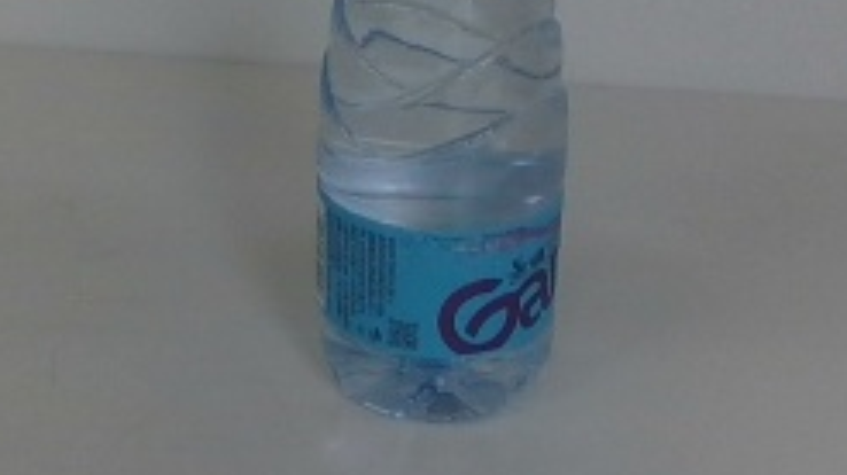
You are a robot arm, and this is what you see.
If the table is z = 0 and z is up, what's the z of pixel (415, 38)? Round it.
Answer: 11cm.
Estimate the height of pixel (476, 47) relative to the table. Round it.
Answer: 11cm.
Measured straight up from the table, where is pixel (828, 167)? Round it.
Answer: 0cm.
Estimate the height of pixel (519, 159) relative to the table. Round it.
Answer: 8cm.
